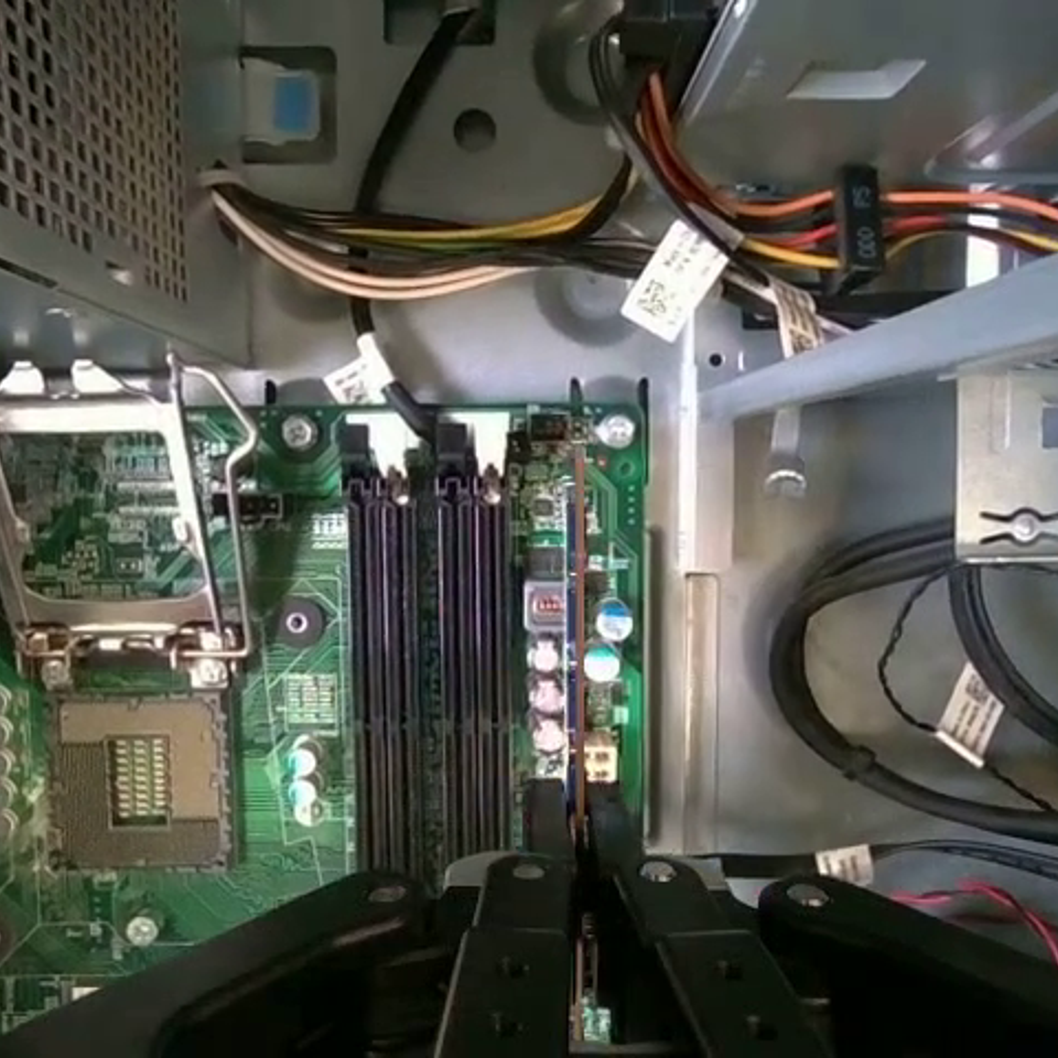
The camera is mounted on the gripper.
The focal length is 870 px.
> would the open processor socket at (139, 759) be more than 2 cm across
yes
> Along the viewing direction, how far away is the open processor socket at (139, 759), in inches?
Roughly 8.0 in from the viewpoint.
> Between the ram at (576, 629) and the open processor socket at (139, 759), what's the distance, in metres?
Somewhere around 0.106 m.
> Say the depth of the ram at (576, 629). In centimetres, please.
19.5 cm, roughly.
